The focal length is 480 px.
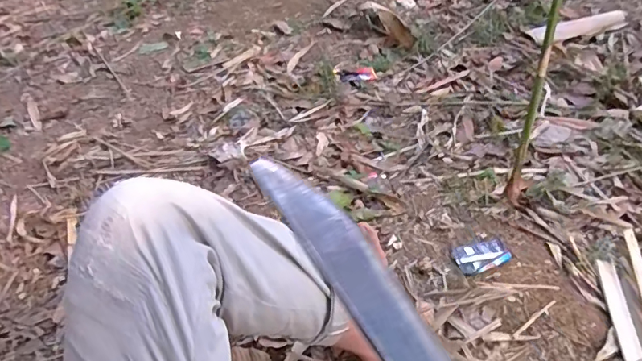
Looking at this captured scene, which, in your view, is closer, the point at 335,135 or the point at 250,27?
the point at 335,135

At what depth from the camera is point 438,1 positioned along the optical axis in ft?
5.73

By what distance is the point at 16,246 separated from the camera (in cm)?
88.0

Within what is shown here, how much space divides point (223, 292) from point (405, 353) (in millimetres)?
306

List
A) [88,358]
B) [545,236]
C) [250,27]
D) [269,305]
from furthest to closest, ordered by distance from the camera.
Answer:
[250,27] → [545,236] → [269,305] → [88,358]

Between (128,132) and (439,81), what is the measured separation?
835 mm

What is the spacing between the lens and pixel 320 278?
0.59 meters

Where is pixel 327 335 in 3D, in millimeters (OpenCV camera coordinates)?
(9, 195, 600)

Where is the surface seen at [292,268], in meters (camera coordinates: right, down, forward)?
(-0.034, 0.104, 0.559)

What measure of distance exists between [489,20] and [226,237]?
135.4cm

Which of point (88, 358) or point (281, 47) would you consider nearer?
point (88, 358)

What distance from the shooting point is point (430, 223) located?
2.921 ft

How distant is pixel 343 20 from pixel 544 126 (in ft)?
2.60

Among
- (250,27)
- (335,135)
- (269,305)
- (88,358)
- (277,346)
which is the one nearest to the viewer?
(88,358)

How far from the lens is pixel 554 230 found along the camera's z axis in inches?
35.08

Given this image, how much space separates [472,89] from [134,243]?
3.558 ft

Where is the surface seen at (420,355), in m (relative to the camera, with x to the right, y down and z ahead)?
(0.047, 0.082, 0.224)

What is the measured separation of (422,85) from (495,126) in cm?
25.1

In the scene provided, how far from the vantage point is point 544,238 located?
2.851ft

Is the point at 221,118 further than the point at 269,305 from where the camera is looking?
Yes

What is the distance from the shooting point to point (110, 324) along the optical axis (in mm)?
402

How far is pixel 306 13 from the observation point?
168.5 cm

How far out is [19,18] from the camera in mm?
1859
